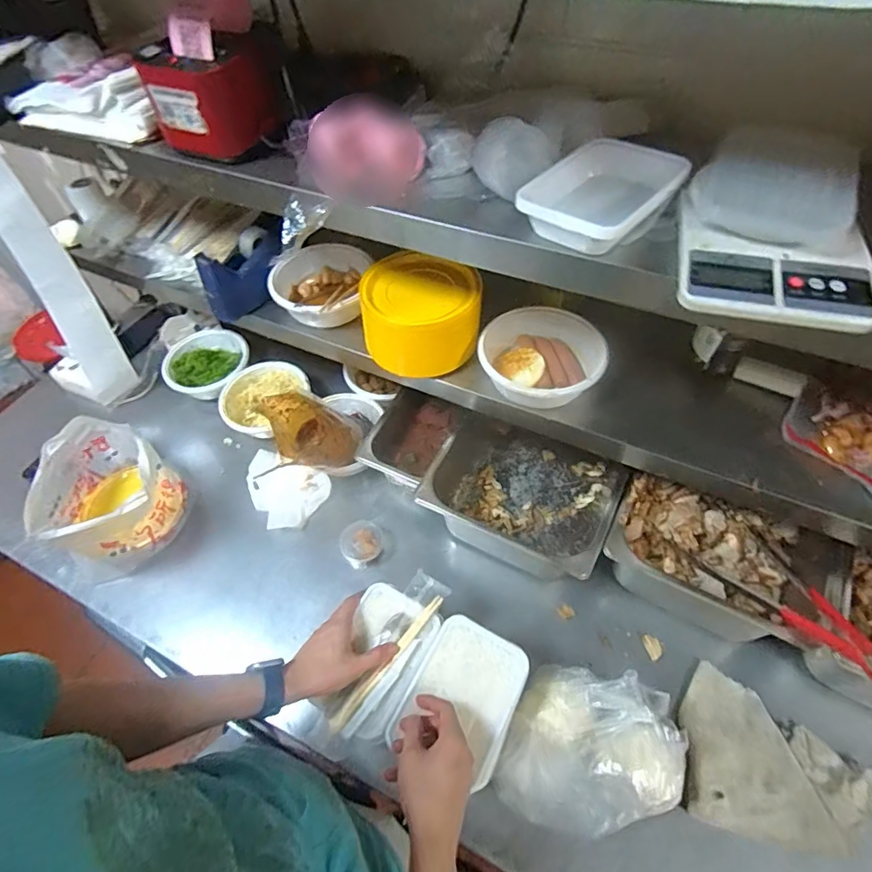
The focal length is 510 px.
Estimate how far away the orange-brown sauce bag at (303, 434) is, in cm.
84.6
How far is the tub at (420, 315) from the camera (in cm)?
74.9
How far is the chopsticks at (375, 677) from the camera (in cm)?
63.6
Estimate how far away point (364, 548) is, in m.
0.820
